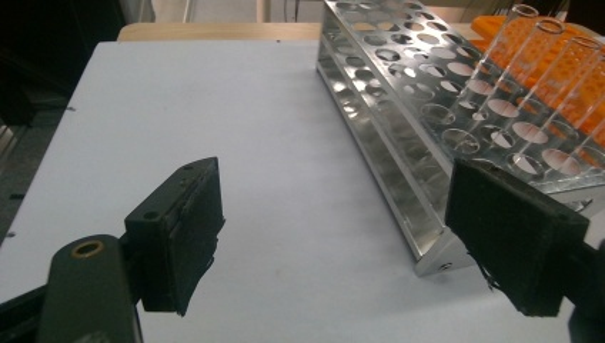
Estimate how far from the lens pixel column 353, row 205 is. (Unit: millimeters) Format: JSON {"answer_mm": 220}
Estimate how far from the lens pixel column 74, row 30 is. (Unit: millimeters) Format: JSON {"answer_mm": 1046}
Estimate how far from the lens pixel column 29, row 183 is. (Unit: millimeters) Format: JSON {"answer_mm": 940}
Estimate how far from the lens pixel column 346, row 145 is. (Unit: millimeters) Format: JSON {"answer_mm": 262}
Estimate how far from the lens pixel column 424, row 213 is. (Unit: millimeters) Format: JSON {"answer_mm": 191}
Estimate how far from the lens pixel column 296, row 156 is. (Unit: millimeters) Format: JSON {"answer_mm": 247}
